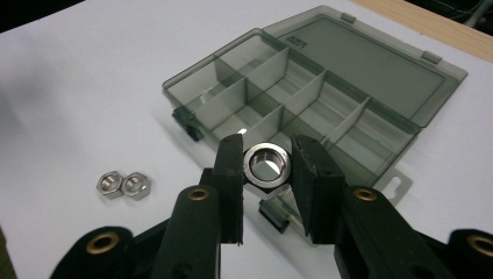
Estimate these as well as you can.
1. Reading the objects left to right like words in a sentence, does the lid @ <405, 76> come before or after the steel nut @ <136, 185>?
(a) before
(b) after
b
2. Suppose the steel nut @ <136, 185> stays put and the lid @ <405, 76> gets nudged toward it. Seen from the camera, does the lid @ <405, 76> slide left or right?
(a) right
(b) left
b
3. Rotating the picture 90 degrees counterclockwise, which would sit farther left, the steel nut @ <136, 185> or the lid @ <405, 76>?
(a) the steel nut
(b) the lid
b
